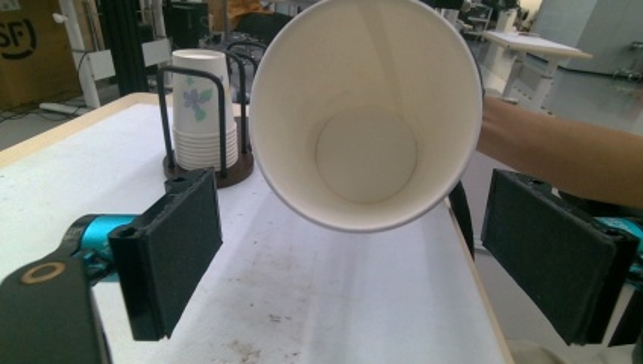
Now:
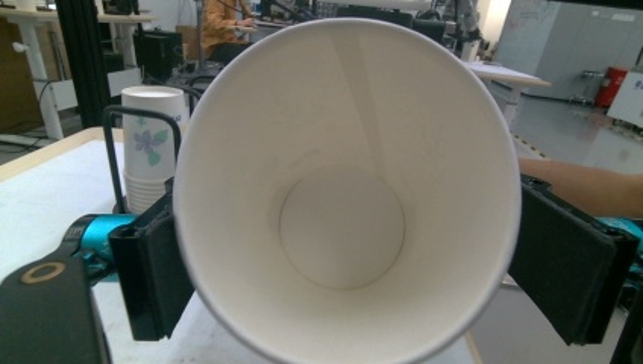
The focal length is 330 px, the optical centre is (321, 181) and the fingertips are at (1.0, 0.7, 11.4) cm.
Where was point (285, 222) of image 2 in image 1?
[321, 150]
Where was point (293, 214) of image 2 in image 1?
[327, 143]
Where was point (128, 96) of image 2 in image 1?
[178, 57]
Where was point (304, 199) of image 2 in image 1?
[340, 133]
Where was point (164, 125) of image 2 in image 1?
[210, 84]
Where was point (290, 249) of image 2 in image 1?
[324, 171]
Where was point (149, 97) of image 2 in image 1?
[197, 59]
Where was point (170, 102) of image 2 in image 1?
[215, 63]
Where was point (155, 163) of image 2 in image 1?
[201, 118]
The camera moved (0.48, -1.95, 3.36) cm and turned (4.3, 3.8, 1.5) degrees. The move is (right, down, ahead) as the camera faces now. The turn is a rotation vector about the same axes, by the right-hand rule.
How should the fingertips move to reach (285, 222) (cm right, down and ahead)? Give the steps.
Match in image 1: (321, 150)
Lens distortion: small
With the camera's turn undone = (321, 150) rotated by (-4.3, -3.8, -1.5) degrees = (299, 175)
Parallax in y = 175 - 222 = -47 px
Pixels from centre = 175 - 181 = -6 px
Depth = (focal length · move down - pixels from centre · move ahead) / parallax = (330 · (-1.95) - (-6) · 3.36) / (-47) = (-643.5 - (-20.16)) / (-47) = -623.34 / (-47) = 13.3 cm
Right of the camera = (x - centre x) · depth / focal length = (285 - 321) · 13.3 / 330 = -1.5 cm
Down from the camera = (y - centre y) · depth / focal length = (222 - 181) · 13.3 / 330 = 1.7 cm
From the fingertips = (right, down, depth) - fingertips = (-1.5, 1.7, 13.3) - (1.0, 0.7, 11.4) = (-2.5, 1.0, 1.9) cm
Is that point where the fingertips would close? no
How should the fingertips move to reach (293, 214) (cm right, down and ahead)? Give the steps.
Match in image 1: (327, 143)
Lens distortion: small
With the camera's turn undone = (327, 143) rotated by (-4.3, -3.8, -1.5) degrees = (304, 168)
Parallax in y = 168 - 214 = -46 px
Pixels from centre = 168 - 181 = -13 px
Depth = (focal length · move down - pixels from centre · move ahead) / parallax = (330 · (-1.95) - (-13) · 3.36) / (-46) = (-643.5 - (-43.68)) / (-46) = -599.82 / (-46) = 13.0 cm
Right of the camera = (x - centre x) · depth / focal length = (293 - 321) · 13.0 / 330 = -1.1 cm
Down from the camera = (y - centre y) · depth / focal length = (214 - 181) · 13.0 / 330 = 1.3 cm
From the fingertips = (right, down, depth) - fingertips = (-1.1, 1.3, 13.0) - (1.0, 0.7, 11.4) = (-2.1, 0.6, 1.6) cm
Is that point where the fingertips would close? maybe
